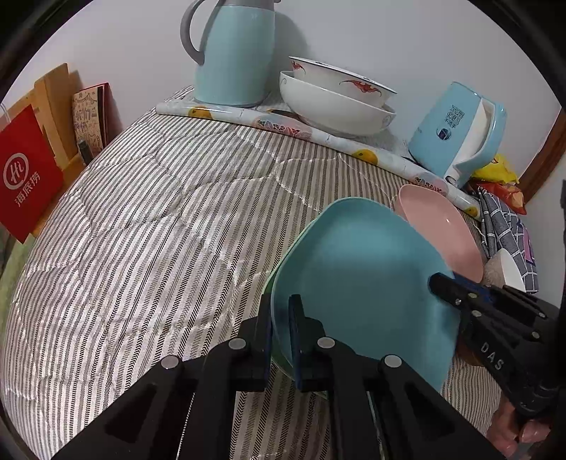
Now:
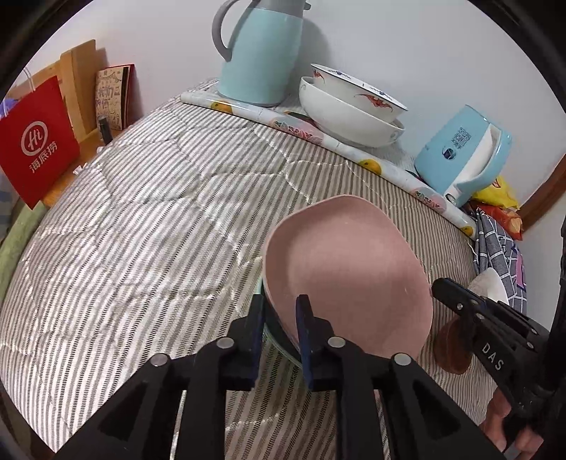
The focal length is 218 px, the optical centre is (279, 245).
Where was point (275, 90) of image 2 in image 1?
[254, 89]
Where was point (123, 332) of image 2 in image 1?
[120, 373]
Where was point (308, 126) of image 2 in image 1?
[294, 122]
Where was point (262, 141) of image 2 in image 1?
[246, 143]
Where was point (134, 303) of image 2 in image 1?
[126, 341]
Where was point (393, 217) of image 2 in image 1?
[396, 207]
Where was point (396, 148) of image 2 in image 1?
[388, 135]
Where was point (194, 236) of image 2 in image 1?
[182, 258]
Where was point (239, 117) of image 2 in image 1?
[219, 121]
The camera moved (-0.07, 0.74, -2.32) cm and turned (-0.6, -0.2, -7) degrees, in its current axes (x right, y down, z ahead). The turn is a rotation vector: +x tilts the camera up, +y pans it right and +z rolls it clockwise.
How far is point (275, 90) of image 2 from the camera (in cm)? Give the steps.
Same point in image 1: (254, 89)
Lens distortion: too large to triangulate
Estimated depth: about 30.8 cm
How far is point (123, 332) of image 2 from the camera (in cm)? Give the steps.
Same point in image 1: (120, 373)
Lens distortion: too large to triangulate
Estimated depth: about 12.7 cm
